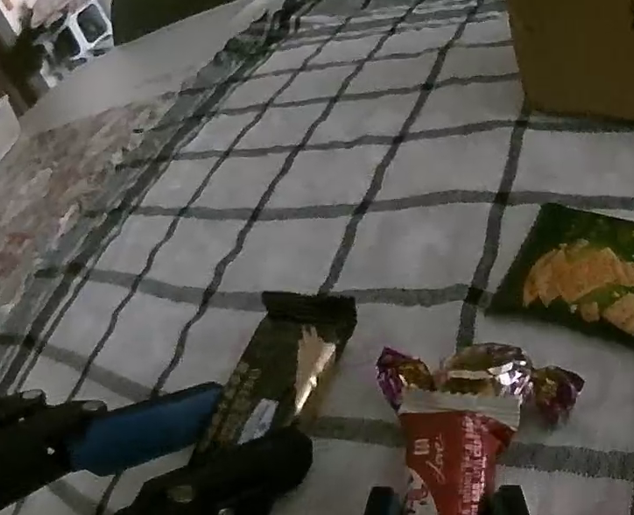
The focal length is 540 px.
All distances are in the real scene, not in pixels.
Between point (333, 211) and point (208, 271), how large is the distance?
0.063 meters

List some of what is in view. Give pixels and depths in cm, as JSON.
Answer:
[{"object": "red snack packet", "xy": [450, 455], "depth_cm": 11.2}, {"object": "purple-gold candy", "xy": [481, 371], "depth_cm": 13.2}, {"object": "green cracker pack", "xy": [630, 288], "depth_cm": 13.6}, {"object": "cracker packet", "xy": [297, 349], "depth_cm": 16.5}]

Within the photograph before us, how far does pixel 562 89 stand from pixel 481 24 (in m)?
0.153

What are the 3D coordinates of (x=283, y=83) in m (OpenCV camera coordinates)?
(-0.029, -0.126, 0.380)

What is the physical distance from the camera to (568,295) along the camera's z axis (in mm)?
144

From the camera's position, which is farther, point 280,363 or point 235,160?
point 235,160

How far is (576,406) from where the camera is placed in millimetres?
129

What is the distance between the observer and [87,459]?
138 millimetres

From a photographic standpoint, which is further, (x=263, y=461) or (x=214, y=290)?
(x=214, y=290)

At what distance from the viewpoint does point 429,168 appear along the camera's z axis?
23.2 cm

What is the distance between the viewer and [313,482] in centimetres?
14.9

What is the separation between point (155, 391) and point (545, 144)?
0.191 meters

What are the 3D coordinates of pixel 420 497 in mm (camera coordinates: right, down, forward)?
(22, 52, 108)

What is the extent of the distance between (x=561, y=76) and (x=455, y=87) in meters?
0.081

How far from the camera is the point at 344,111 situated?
0.305 metres

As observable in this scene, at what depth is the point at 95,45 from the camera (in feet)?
6.457

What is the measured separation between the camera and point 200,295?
0.238 metres

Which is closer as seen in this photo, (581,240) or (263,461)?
(263,461)
